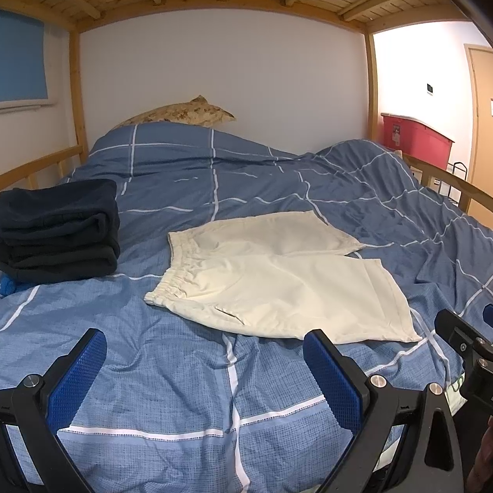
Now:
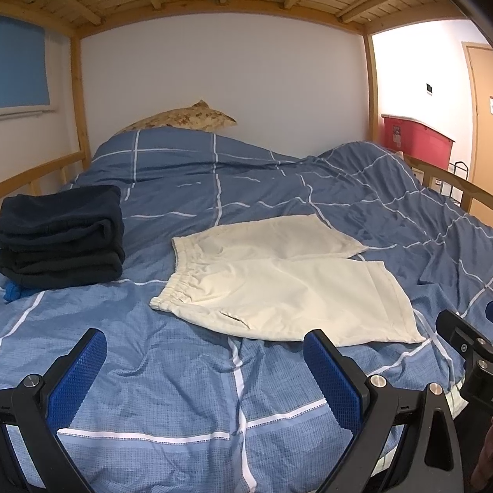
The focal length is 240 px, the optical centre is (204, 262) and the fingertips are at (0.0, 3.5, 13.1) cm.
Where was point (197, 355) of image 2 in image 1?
[191, 351]
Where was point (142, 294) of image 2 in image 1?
[136, 289]
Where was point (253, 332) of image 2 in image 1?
[248, 328]
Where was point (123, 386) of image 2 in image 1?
[116, 381]
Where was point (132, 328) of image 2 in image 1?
[126, 323]
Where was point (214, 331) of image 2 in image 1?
[208, 327]
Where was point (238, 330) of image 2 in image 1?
[233, 326]
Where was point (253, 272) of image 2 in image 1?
[249, 268]
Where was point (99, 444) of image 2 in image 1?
[92, 440]
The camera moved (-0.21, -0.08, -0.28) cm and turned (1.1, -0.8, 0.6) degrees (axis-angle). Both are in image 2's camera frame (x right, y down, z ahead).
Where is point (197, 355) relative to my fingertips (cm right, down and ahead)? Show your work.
Same point in image 1: (191, 351)
Lens distortion: small
Corrected for the turn = (191, 351) rotated by (-1.1, 0.8, -0.6) degrees = (195, 356)
Shift in x = 195 − 197 = -2 px, too small to triangulate
Estimated depth ≈ 24.4 cm
Right of the camera ≈ -0.7 cm
Down from the camera ≈ 10.1 cm
From the fingertips = (right, down, depth) − fingertips = (-0.7, 10.1, 24.4) − (0.0, 3.5, 13.1) = (-0.7, 6.6, 11.3) cm
Between the fingers? no
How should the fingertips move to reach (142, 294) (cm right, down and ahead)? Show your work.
Same point in image 1: (136, 289)
Lens distortion: small
Corrected for the turn = (136, 289) rotated by (-1.1, 0.8, -0.6) degrees = (140, 294)
Shift in x = 140 − 142 = -2 px, too small to triangulate
Estimated depth ≈ 37.2 cm
Right of the camera ≈ -10.0 cm
Down from the camera ≈ 5.2 cm
From the fingertips = (right, down, depth) − fingertips = (-10.0, 5.2, 37.2) − (0.0, 3.5, 13.1) = (-10.0, 1.7, 24.1) cm
Between the fingers? no
